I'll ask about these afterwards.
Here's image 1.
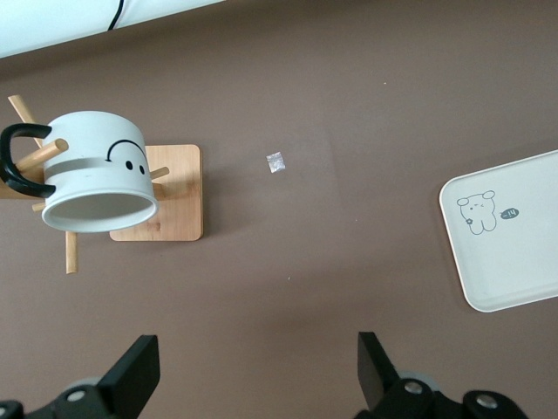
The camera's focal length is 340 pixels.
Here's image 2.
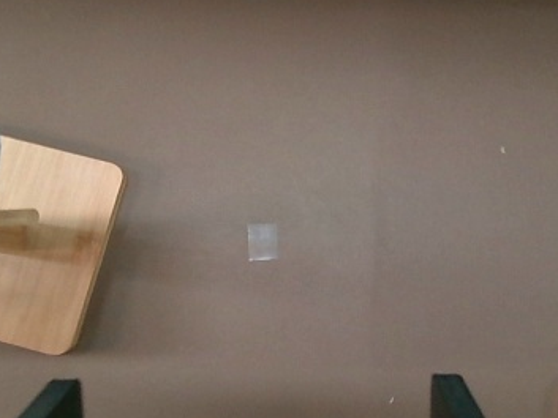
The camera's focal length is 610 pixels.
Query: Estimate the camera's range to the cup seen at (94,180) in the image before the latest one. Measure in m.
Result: 0.275 m.
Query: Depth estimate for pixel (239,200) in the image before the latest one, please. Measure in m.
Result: 0.564 m.
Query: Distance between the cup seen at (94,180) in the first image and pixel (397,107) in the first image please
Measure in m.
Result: 0.456 m.
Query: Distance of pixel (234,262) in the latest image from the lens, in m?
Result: 0.510 m.
